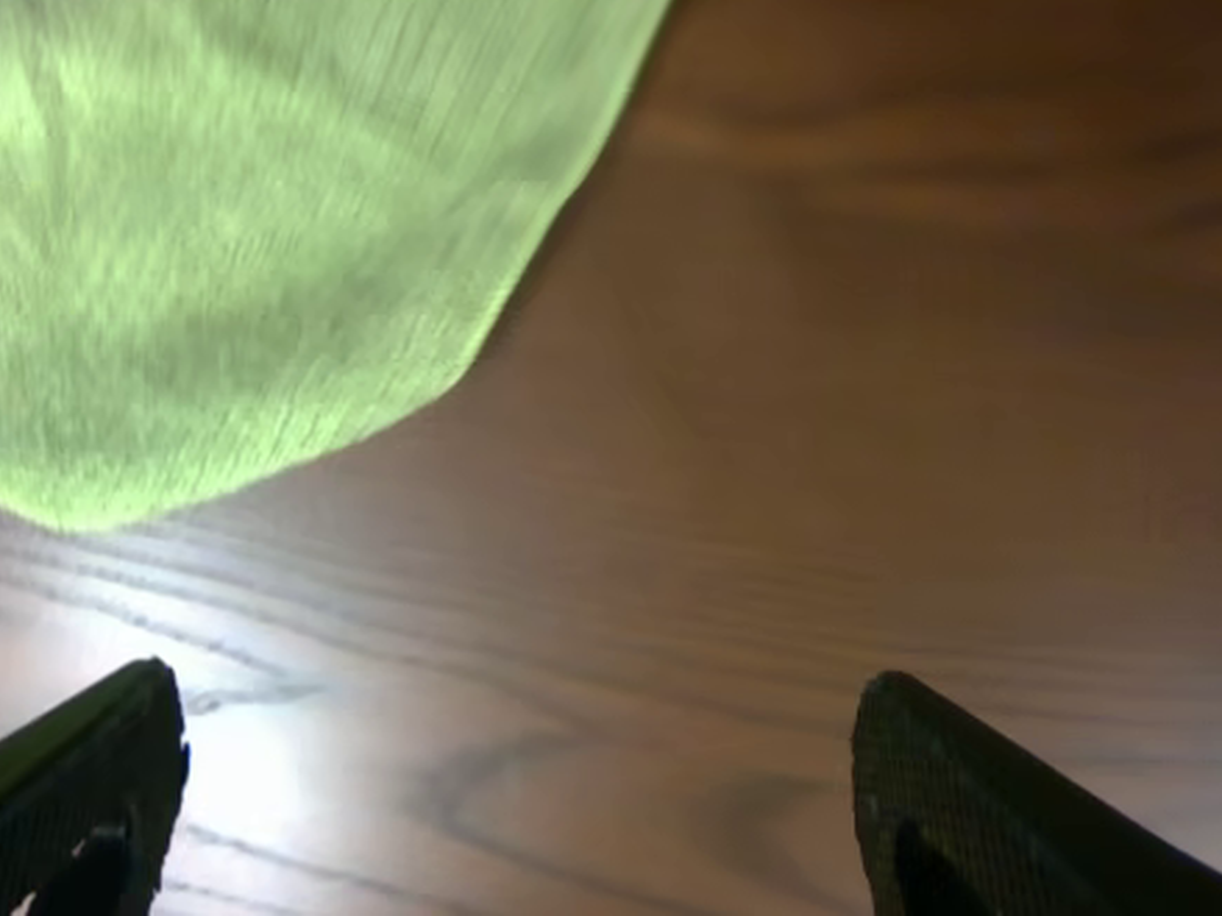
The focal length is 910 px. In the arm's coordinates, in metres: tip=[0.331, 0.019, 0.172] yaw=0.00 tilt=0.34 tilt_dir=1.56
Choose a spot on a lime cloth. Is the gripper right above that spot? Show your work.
Lime cloth: at (109, 176)
Spot straight below the gripper: (513, 474)
Error right in the picture ≈ -0.121 m
Error up in the picture ≈ 0.089 m
Picture right, in the arm's axes = (cos(yaw), sin(yaw)) = (cos(0.00), sin(0.00)) = (1.000, 0.000)
Picture up, in the arm's axes = (-sin(yaw), cos(yaw)) = (0.000, 1.000)
Move = error right × picture right + error up × picture up = -0.121 × (1.000, 0.000) + 0.089 × (0.000, 1.000) = (-0.121, 0.089) m
New position = tip + move = (0.331, 0.019) + (-0.121, 0.089) = (0.210, 0.108) m
Length of the move = √((-0.121)² + 0.089²) = 0.150 m
Lined up (within 0.02 m)? 0.150 ≥ 0.02, so no
